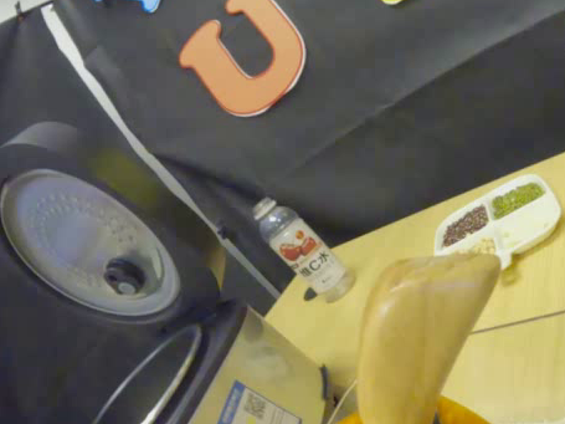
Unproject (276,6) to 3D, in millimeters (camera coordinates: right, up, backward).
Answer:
(-44, 464, -707)

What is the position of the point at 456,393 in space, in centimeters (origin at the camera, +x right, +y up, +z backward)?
(13.1, -16.5, -26.3)

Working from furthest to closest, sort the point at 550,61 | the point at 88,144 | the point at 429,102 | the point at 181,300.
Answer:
1. the point at 429,102
2. the point at 550,61
3. the point at 181,300
4. the point at 88,144

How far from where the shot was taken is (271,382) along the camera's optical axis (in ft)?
0.967

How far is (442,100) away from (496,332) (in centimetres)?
49.0

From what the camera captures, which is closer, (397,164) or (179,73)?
(397,164)

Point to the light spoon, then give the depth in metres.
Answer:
(414,350), 0.086 metres

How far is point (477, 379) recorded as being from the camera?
0.258 metres

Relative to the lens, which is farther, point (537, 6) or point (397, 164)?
point (397, 164)

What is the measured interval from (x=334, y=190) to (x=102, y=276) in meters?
0.552

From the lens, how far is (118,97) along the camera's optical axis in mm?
1067

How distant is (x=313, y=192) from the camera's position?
888 mm

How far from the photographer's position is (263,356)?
12.07 inches

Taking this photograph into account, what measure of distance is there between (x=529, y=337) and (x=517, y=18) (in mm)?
545

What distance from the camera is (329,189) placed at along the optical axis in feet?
2.827

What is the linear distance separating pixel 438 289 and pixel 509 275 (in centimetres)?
31.8

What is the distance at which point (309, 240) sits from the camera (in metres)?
0.574

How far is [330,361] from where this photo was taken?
1.510 feet
